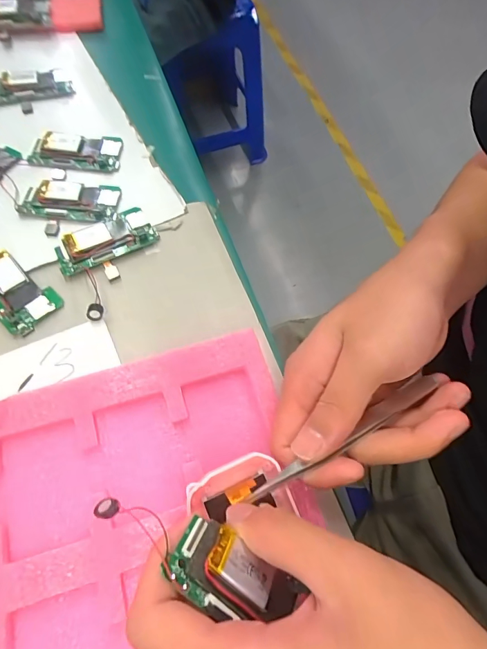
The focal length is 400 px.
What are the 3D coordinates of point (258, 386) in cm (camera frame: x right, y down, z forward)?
(0.9, 3.9, 24.9)

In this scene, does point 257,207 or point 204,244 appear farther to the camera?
point 257,207

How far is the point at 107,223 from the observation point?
301 millimetres

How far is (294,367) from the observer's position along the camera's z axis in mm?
216

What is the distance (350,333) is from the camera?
20.2cm

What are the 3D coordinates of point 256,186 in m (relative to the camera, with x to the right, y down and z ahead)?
(0.046, -0.492, 1.416)

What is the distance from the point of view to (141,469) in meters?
0.231

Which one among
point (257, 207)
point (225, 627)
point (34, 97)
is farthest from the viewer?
point (257, 207)

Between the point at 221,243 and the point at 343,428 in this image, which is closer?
the point at 343,428

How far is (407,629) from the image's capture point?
132mm

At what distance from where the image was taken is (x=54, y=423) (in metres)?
0.234

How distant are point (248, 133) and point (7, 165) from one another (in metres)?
1.048

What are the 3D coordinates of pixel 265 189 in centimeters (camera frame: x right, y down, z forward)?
(8.2, -49.2, 145.2)

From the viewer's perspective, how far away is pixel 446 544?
34.3 centimetres

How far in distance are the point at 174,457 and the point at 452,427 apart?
0.151 metres

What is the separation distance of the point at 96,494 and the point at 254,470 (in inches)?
3.52

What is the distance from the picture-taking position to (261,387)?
0.249 metres

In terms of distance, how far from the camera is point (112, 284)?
0.289 metres

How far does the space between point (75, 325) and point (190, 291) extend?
0.084 m

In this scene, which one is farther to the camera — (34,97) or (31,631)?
(34,97)

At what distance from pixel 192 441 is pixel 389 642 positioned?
140mm

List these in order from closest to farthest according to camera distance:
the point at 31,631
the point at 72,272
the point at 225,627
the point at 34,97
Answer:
the point at 225,627, the point at 31,631, the point at 72,272, the point at 34,97
